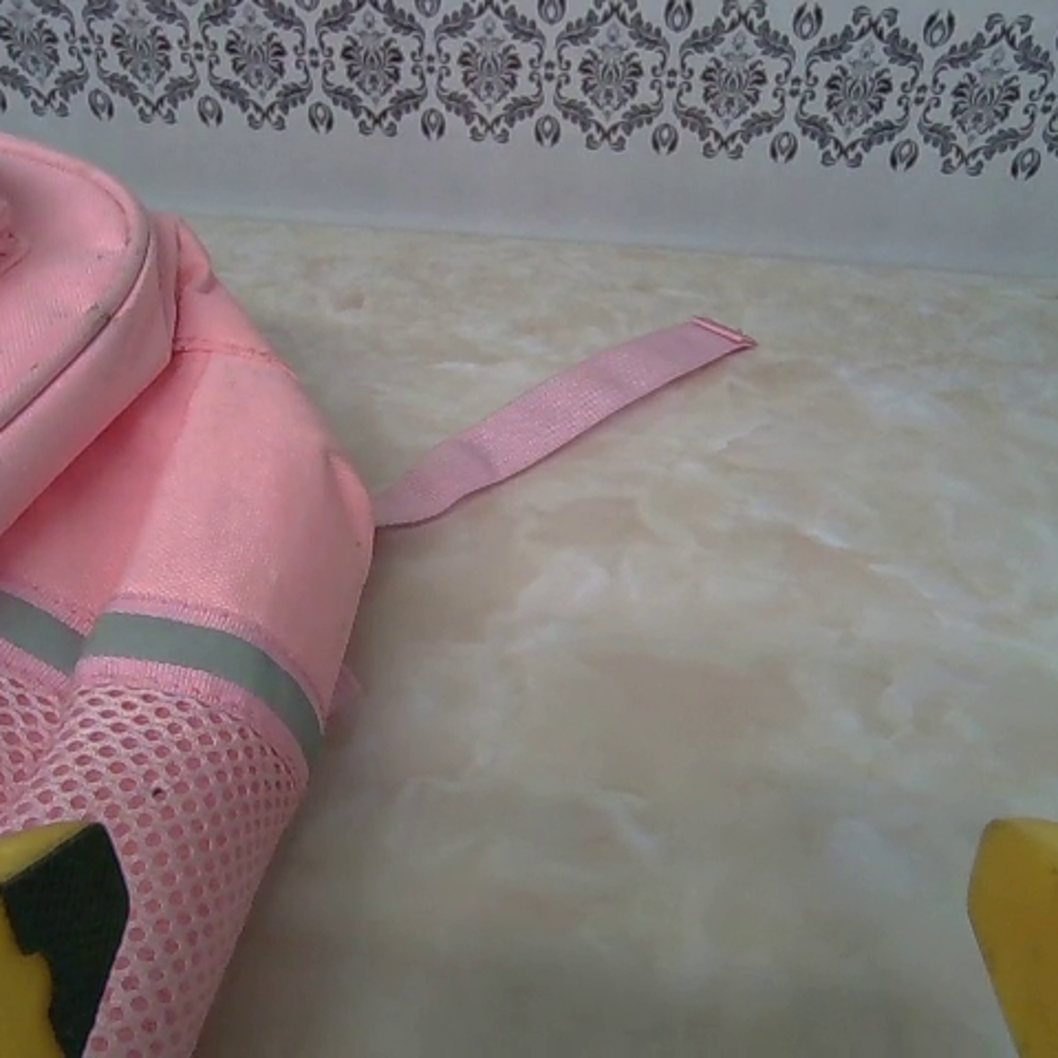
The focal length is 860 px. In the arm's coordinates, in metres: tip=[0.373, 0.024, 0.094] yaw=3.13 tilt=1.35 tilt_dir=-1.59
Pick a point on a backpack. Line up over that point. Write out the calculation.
Backpack: at (58, 441)
Going straight down, the gripper lands: below the image
Offset right in the image ~ -0.097 m
Offset up in the image ~ 0.092 m
Image right, in the arm's axes = (cos(yaw), sin(yaw)) = (cos(3.13), sin(3.13)) = (-1.000, 0.012)
Image up, in the arm's axes = (-sin(yaw), cos(yaw)) = (-0.012, -1.000)
Move = offset right * image right + offset up * image up = -0.097 * (-1.000, 0.012) + 0.092 * (-0.012, -1.000) = (0.096, -0.093) m
Target = tip + move = (0.373, 0.024) + (0.096, -0.093) = (0.469, -0.069) m
Length of the move = sqrt(0.096**2 + (-0.093)**2) = 0.134 m
Lined up already (within 0.02 m)? 0.134 >= 0.02, so no
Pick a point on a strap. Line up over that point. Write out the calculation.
Strap: at (556, 406)
Going straight down, the gripper lands: below the image
Offset right in the image ~ 0.002 m
Offset up in the image ~ 0.230 m
Image right, in the arm's axes = (cos(yaw), sin(yaw)) = (cos(3.13), sin(3.13)) = (-1.000, 0.012)
Image up, in the arm's axes = (-sin(yaw), cos(yaw)) = (-0.012, -1.000)
Move = offset right * image right + offset up * image up = 0.002 * (-1.000, 0.012) + 0.230 * (-0.012, -1.000) = (-0.005, -0.230) m
Target = tip + move = (0.373, 0.024) + (-0.005, -0.230) = (0.368, -0.206) m
Length of the move = sqrt((-0.005)**2 + (-0.230)**2) = 0.230 m
Lined up already (within 0.02 m)? 0.230 >= 0.02, so no
